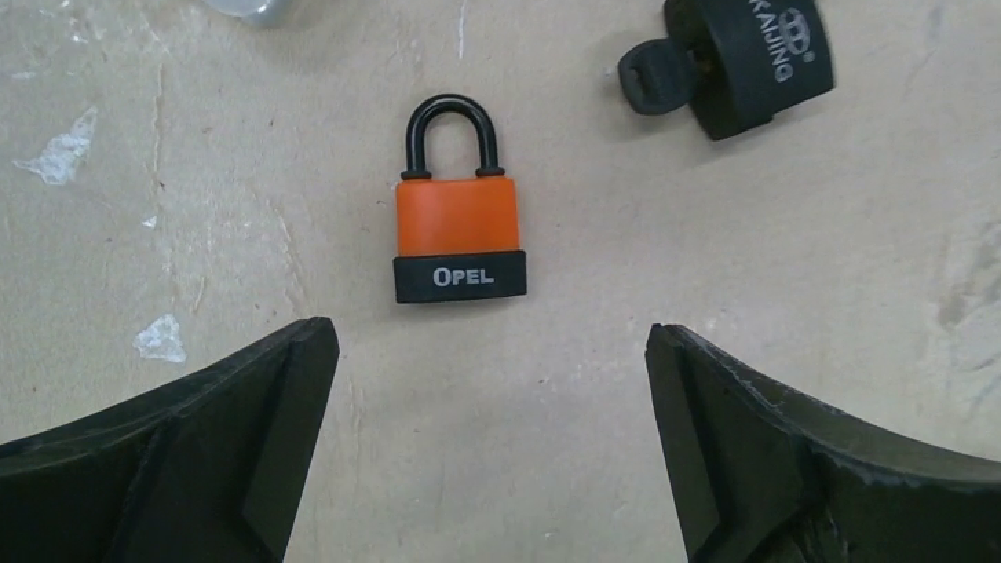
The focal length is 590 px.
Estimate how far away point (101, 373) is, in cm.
20.4
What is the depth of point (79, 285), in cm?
20.0
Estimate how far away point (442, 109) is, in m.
0.209
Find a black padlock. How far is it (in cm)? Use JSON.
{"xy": [741, 64], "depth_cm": 20.6}
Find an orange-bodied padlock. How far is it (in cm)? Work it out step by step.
Position in the image: (461, 256)
Edges: (449, 94), (462, 301)
Size in pixels = sqrt((462 - 449)^2 + (301 - 94)^2) = 207 px
Physical size: about 7.2 cm
Distance from the camera = focal length * physical size / size in pixels = 590 * 7.2 / 207 = 20.5 cm
